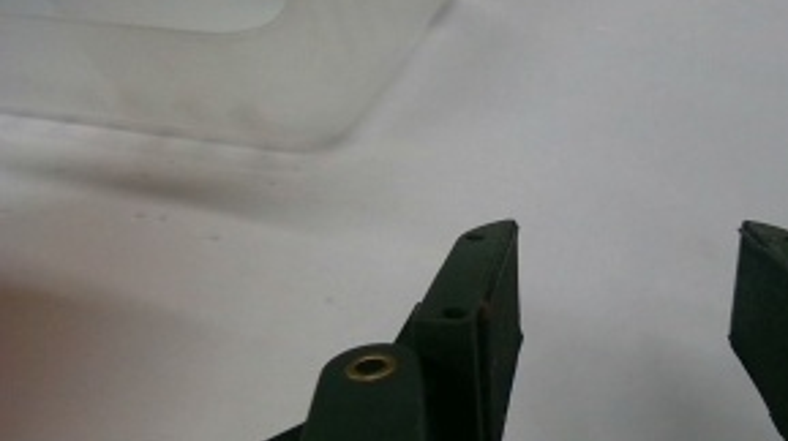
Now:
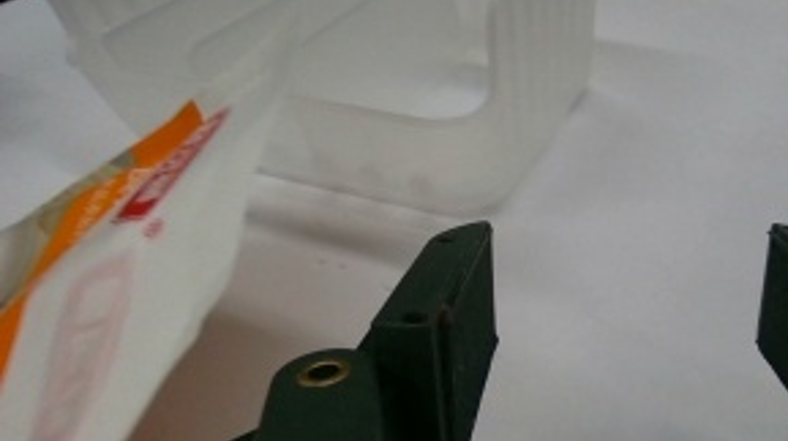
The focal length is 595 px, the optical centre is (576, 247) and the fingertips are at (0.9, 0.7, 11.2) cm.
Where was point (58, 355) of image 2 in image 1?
out of view
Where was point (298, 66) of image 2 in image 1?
out of view
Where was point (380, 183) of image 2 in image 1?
[201, 120]
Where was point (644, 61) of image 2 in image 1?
out of view
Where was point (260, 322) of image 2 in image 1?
[70, 290]
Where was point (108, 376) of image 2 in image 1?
out of view
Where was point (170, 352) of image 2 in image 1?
out of view
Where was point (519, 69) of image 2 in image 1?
out of view
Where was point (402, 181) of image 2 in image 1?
[225, 115]
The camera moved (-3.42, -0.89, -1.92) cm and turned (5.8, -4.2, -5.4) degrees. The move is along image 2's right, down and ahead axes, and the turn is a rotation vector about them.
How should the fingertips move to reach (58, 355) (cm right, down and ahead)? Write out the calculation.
In image 1: out of view, so can't triangulate
Depth by eye ≈ 12.5 cm
Right of the camera = (x - centre x) × depth / focal length = (58 - 576) × 12.5 / 595 = -10.9 cm
Down from the camera = (y - centre y) × depth / focal length = (355 - 247) × 12.5 / 595 = 2.3 cm
Offset = (right, down, depth) - fingertips = (-10.9, 2.3, 12.5) - (0.9, 0.7, 11.2) = (-11.8, 1.6, 1.3) cm
Between the fingers? no
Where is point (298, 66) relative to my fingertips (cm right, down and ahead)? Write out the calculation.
In image 1: out of view, so can't triangulate
Depth by eye ≈ 23.5 cm
Right of the camera = (x - centre x) × depth / focal length = (298 - 576) × 23.5 / 595 = -11.0 cm
Down from the camera = (y - centre y) × depth / focal length = (66 - 247) × 23.5 / 595 = -7.1 cm
Offset = (right, down, depth) - fingertips = (-11.0, -7.1, 23.5) - (0.9, 0.7, 11.2) = (-11.9, -7.8, 12.3) cm
Between the fingers? no
